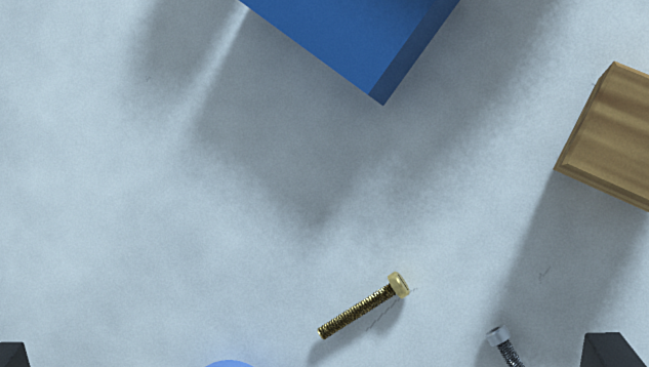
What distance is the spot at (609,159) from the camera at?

Around 8.2 inches.

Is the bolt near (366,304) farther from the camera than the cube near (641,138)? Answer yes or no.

Yes.

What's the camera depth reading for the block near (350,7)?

Around 9.5 inches.

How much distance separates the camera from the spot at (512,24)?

Around 10.1 inches.

